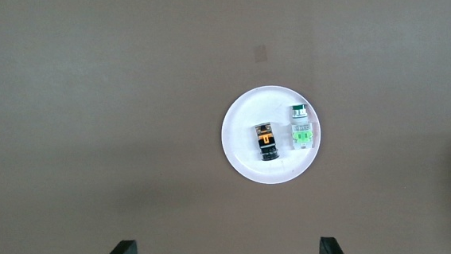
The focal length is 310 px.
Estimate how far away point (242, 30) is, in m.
0.57
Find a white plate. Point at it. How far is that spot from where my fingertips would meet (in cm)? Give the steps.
Where the fingertips would meet: at (230, 245), depth ≈ 16.4 cm
White plate: at (266, 103), depth ≈ 58.2 cm
Forward = object depth − fingertip depth = 58.2 − 16.4 = 41.8 cm
Right of the fingertips ≈ 4.1 cm
Down from the fingertips ≈ -11.0 cm
Straight-line distance = √(forward² + right² + down²) = √(41.8² + 4.1² + (-11.0)²) = 43.4 cm
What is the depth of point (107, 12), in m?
0.56
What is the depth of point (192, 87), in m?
0.58
